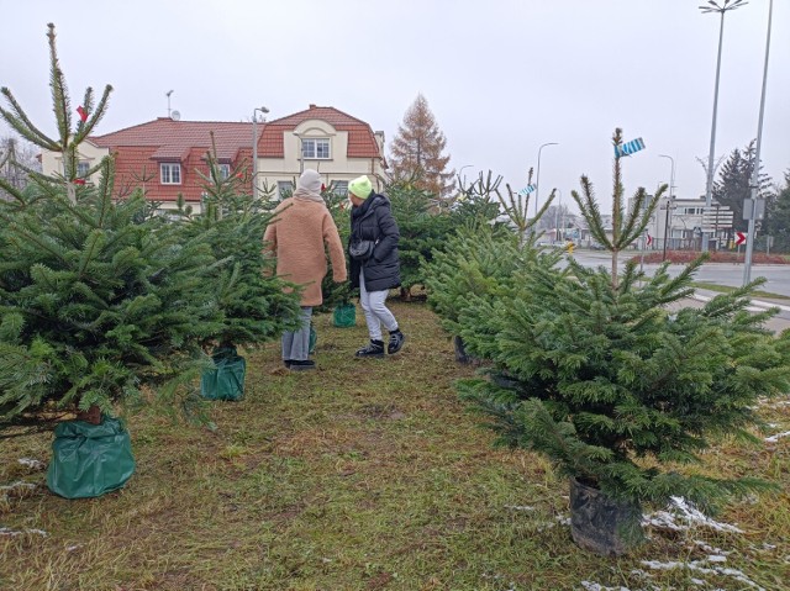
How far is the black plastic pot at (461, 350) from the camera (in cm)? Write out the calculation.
Endpoints: (455, 336), (464, 364)
Actual size ≈ 31.0 cm
Size in pixels = √((464 − 455)² + (364 − 336)²) = 29 px
Focal length ≈ 560 px
Depth = focal length × actual size ÷ size in pixels = 560 × 31.0 ÷ 29 = 598.6 cm
